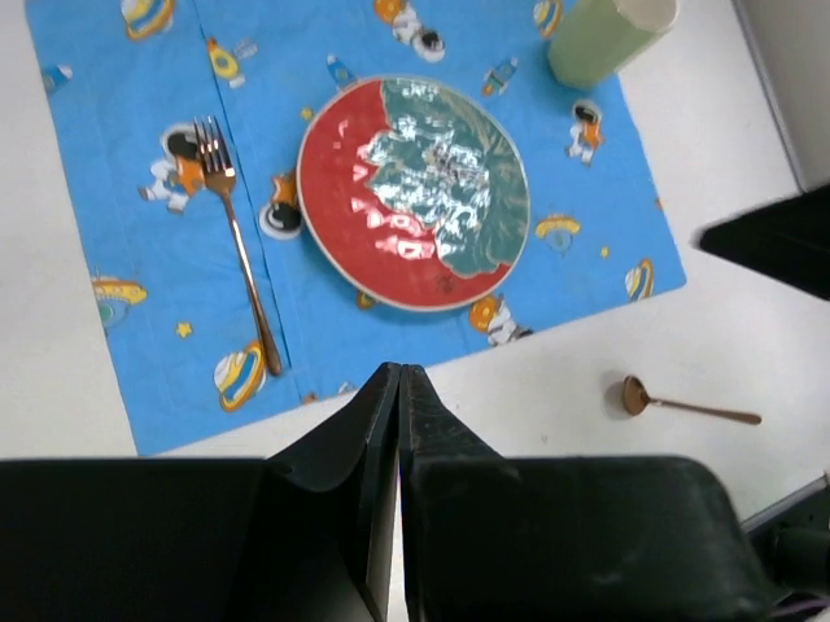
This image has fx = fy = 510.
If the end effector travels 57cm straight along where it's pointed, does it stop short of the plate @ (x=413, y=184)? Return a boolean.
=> False
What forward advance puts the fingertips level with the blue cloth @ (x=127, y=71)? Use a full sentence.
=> The forward distance from the fingertips along the approach axis to the blue cloth @ (x=127, y=71) is 32.7cm.
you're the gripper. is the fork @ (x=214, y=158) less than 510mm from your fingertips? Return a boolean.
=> True
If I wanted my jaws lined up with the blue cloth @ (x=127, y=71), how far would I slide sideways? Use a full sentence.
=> Compared with the fingertips, the blue cloth @ (x=127, y=71) sits off to the side by 22.7cm left.
